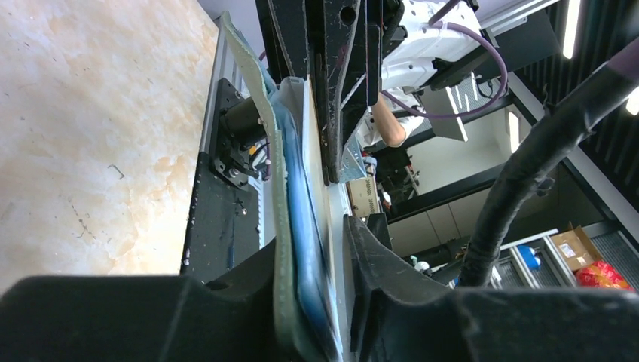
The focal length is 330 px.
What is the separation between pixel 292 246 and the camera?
0.075 meters

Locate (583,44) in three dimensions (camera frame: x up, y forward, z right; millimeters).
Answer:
(1342, 3157, 2539)

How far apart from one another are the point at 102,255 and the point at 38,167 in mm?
74

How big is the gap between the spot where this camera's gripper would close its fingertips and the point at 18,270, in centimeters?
18.8

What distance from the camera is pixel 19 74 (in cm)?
23.4

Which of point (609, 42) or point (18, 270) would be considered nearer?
point (18, 270)

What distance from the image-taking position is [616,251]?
307.3 cm

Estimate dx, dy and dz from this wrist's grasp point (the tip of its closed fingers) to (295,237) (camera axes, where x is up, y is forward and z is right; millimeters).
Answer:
(6, -74, -7)

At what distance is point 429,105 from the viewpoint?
3.559ft

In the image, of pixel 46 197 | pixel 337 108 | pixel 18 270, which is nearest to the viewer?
pixel 337 108

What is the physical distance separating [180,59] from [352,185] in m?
2.891

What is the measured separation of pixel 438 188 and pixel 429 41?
4286 millimetres

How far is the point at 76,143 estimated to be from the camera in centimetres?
25.5

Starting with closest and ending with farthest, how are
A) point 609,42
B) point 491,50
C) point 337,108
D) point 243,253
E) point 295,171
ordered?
1. point 295,171
2. point 337,108
3. point 243,253
4. point 491,50
5. point 609,42

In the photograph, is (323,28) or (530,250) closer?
(323,28)

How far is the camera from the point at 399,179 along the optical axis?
18.696ft

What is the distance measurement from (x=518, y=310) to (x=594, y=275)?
3835mm

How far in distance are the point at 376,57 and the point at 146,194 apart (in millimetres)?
238

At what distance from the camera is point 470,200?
4.284 m

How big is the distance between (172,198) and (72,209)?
0.330 feet

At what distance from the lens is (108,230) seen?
0.826 feet

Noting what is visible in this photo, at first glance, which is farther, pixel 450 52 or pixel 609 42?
pixel 609 42

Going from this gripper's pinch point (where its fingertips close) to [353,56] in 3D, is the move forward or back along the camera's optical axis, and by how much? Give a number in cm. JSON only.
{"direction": "forward", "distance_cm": 4.1}

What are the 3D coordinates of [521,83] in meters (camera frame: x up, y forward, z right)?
(1.295, 4.282, 2.614)

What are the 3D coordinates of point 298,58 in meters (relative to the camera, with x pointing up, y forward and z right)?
(0.060, 0.159, -0.013)

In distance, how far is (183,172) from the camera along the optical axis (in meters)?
0.360

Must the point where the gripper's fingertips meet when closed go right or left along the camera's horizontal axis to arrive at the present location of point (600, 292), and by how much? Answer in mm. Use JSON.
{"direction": "right", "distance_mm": 30}
